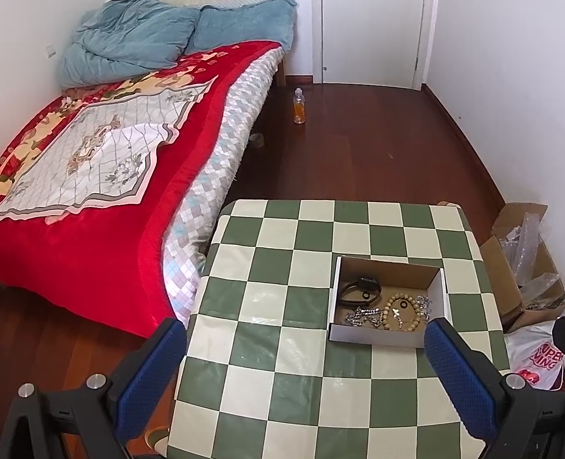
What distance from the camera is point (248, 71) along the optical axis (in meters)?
1.240

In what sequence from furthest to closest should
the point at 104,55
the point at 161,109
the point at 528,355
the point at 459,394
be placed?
1. the point at 104,55
2. the point at 161,109
3. the point at 528,355
4. the point at 459,394

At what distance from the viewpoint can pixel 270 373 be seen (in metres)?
0.419

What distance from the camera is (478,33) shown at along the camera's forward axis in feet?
3.624

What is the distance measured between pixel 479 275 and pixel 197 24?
2.192 metres

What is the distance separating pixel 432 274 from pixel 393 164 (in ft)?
3.775

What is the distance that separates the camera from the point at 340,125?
1.749 m

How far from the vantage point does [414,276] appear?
1.529 feet

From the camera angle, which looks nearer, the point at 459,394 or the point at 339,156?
the point at 459,394

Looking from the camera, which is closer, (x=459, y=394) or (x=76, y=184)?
(x=459, y=394)

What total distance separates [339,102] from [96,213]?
1.858 meters

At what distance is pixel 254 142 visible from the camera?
1608 mm

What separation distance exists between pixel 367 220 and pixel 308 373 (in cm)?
34.7

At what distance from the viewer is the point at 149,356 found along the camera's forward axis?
8.6 centimetres

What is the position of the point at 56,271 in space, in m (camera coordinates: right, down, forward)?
(-0.605, 0.106, 0.596)

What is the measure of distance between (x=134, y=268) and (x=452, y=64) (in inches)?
84.19

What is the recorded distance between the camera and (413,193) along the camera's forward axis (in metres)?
1.299

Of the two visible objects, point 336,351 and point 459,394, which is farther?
point 336,351

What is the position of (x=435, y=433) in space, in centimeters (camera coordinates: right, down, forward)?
(22.8, 31.4, 31.7)

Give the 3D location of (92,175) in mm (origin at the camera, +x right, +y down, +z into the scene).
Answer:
(-591, -166, 751)

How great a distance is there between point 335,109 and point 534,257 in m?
1.575

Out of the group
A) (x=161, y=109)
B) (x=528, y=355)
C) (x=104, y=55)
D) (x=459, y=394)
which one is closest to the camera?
(x=459, y=394)

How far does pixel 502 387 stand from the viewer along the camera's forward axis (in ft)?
0.190
